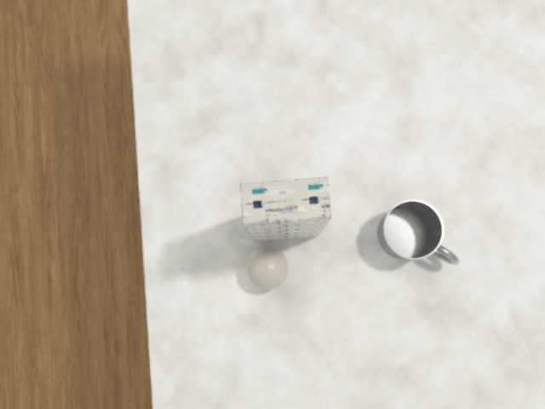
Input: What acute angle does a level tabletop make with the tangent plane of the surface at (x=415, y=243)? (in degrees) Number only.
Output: 0
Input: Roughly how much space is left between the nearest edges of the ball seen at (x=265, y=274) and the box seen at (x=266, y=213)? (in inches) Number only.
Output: 0.5
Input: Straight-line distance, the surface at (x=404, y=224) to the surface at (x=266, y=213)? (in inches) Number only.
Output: 11.8
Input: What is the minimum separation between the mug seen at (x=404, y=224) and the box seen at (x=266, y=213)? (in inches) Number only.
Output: 3.1
